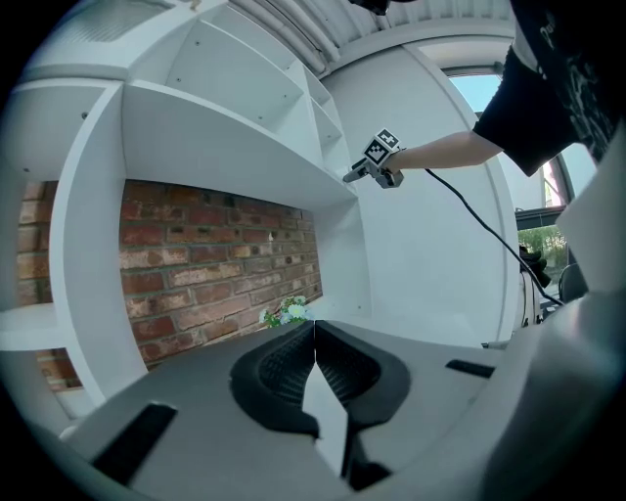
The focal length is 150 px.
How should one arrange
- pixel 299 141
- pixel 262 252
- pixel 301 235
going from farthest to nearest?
pixel 301 235 → pixel 262 252 → pixel 299 141

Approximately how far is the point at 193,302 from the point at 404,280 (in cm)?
71.7

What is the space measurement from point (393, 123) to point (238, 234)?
2.613ft

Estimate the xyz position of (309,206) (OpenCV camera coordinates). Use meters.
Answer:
(-0.016, -0.198, 0.646)

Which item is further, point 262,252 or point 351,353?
point 262,252

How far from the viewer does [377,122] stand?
0.519 metres

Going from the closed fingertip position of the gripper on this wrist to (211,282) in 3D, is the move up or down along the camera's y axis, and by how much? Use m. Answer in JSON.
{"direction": "down", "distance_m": 0.040}

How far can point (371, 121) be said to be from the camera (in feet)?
1.743

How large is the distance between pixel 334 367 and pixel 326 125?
74.5 cm

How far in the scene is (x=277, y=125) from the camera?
416 mm

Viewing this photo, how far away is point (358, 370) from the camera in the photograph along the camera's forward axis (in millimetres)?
63

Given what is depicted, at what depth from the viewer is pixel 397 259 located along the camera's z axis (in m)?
0.531

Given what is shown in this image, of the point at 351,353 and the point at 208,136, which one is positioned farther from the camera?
the point at 208,136

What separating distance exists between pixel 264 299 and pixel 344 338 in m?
0.517

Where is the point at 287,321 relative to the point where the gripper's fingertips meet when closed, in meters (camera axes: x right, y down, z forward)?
(-0.068, 0.110, 0.210)

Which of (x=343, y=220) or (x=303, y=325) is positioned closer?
(x=303, y=325)

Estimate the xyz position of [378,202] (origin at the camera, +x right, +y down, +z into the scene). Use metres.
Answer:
(0.264, -0.200, 0.557)

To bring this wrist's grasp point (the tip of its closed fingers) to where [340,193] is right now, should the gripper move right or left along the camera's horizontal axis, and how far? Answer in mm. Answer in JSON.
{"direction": "right", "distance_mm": 95}

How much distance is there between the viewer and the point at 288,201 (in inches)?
21.18

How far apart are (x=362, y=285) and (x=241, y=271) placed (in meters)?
0.482

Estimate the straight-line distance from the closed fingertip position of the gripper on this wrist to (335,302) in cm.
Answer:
61.1

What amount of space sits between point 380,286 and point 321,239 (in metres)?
0.338

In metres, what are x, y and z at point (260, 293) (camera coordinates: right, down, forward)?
(-0.196, 0.158, 0.525)

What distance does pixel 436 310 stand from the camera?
45.2 centimetres

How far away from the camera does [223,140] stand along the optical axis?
19.4 cm

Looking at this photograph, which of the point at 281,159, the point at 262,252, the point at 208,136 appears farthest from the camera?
the point at 262,252

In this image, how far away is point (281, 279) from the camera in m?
0.618
